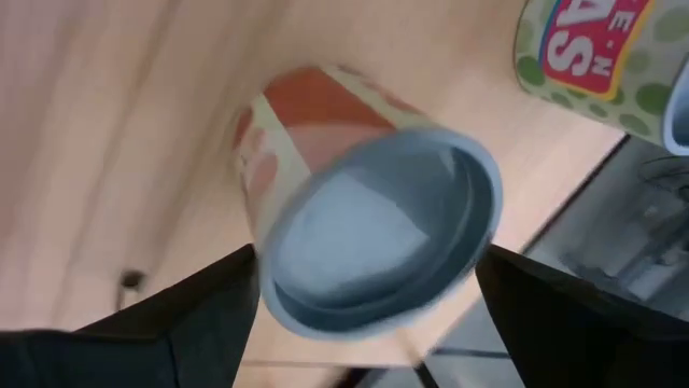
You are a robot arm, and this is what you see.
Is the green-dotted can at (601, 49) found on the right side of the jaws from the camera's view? Yes.
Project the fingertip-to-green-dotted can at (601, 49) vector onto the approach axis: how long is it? The approach depth from the fingertips to the green-dotted can at (601, 49) is about 1.0 inches.
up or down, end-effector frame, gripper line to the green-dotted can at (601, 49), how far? On the wrist cam picture, the green-dotted can at (601, 49) is away from where the fingers aim, vertically, by 2.4 inches up.
